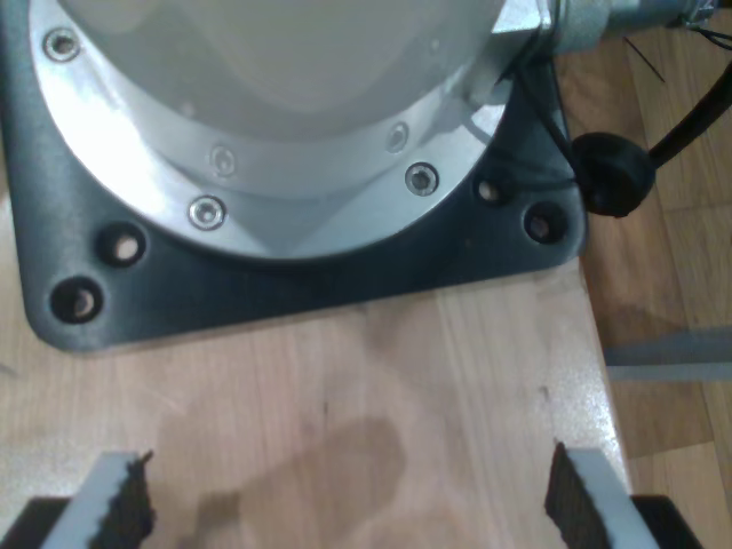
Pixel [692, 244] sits 1.010 m from the camera.
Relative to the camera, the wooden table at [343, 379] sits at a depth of 0.187 m.
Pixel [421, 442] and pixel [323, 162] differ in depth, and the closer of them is pixel [323, 162].
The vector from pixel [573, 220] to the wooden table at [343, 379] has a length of 0.078 m.
